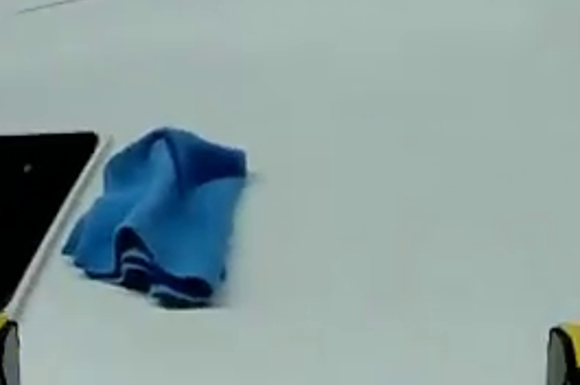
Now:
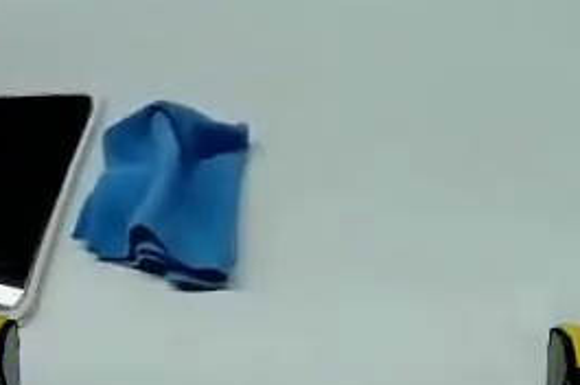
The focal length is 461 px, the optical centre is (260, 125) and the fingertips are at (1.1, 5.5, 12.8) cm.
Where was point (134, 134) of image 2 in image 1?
[134, 160]
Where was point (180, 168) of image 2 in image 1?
[175, 187]
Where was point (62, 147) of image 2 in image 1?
[64, 177]
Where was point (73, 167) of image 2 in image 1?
[73, 192]
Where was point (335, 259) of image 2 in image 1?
[330, 277]
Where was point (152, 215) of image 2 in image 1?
[141, 221]
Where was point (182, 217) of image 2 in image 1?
[173, 226]
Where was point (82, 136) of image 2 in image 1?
[85, 167]
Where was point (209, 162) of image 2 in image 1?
[204, 186]
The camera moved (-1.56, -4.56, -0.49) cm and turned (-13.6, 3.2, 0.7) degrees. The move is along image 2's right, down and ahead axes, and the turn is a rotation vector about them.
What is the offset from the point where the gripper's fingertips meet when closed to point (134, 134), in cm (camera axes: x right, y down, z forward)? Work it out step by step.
Match in image 1: (134, 160)
Lens distortion: small
Corrected for the turn = (134, 160) rotated by (13.6, -3.2, -0.7) degrees = (104, 51)
Shift in y = 51 − 134 = -83 px
Pixels from centre = 51 − 125 = -74 px
Depth = (focal length × move down − pixels from centre × move ahead) / shift = (461 × (-4.56) − (-74) × (-0.49)) / (-83) = (-2102.16 − 36.26) / (-83) = -2138.42 / (-83) = 25.8 cm
Right of the camera = (x − centre x) × depth / focal length = (134 − 260) × 25.8 / 461 = -7.1 cm
Down from the camera = (y − centre y) × depth / focal length = (134 − 125) × 25.8 / 461 = 0.5 cm
Offset = (right, down, depth) − fingertips = (-7.1, 0.5, 25.8) − (1.1, 5.5, 12.8) = (-8.2, -5.0, 13.0) cm
If I closed now, would that point be between the fingertips? no
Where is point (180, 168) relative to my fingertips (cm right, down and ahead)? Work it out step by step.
Match in image 1: (175, 187)
Lens distortion: small
Corrected for the turn = (175, 187) rotated by (13.6, -3.2, -0.7) degrees = (148, 78)
Shift in y = 78 − 168 = -90 px
Pixels from centre = 78 − 125 = -47 px
Depth = (focal length × move down − pixels from centre × move ahead) / shift = (461 × (-4.56) − (-47) × (-0.49)) / (-90) = (-2102.16 − 23.03) / (-90) = -2125.19 / (-90) = 23.6 cm
Right of the camera = (x − centre x) × depth / focal length = (180 − 260) × 23.6 / 461 = -4.1 cm
Down from the camera = (y − centre y) × depth / focal length = (168 − 125) × 23.6 / 461 = 2.2 cm
Offset = (right, down, depth) − fingertips = (-4.1, 2.2, 23.6) − (1.1, 5.5, 12.8) = (-5.2, -3.3, 10.8) cm
If I closed now, would that point be between the fingertips? no
